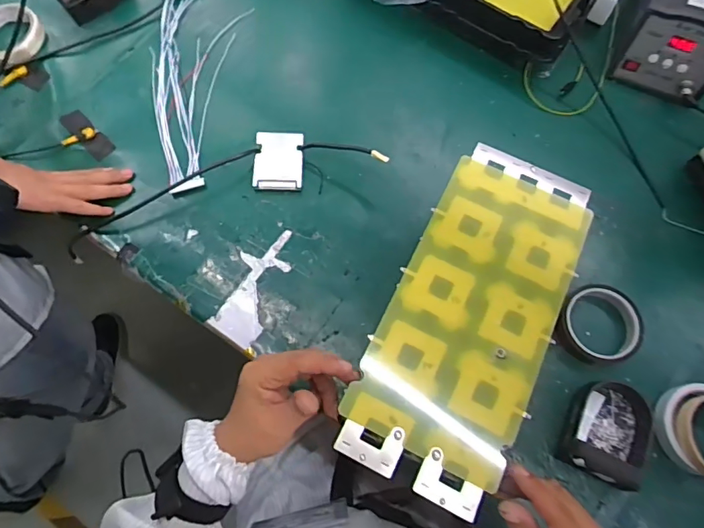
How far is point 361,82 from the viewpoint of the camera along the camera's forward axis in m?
0.820

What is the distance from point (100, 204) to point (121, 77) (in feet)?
0.639

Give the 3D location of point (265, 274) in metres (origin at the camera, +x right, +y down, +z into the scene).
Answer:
(-0.103, 0.012, 0.581)

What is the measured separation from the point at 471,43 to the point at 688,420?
0.551m

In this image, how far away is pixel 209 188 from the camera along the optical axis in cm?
61.0

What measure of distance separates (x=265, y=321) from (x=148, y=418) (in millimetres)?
708

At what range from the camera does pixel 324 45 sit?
833 mm

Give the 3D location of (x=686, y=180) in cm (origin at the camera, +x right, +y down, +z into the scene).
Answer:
(43.8, -10.9, 64.2)

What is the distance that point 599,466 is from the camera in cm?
49.5

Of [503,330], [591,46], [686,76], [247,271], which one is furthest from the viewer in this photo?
[591,46]

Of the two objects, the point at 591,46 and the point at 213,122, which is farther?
the point at 591,46

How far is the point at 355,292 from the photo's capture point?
576 millimetres

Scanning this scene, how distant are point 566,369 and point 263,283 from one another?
0.363 metres

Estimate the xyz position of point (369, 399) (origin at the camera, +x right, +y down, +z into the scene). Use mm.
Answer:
(14, 110, 402)

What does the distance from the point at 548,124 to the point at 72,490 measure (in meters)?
1.194

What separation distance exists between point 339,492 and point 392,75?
24.13 inches

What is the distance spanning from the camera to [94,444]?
3.598 feet

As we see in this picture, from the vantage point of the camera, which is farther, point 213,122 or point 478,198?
point 213,122

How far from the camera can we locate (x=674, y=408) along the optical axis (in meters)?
0.537

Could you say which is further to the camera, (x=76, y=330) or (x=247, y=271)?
(x=76, y=330)

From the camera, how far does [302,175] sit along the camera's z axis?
623 mm

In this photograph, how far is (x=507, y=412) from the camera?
40.2cm

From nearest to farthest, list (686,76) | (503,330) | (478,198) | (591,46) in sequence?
(503,330) → (478,198) → (686,76) → (591,46)
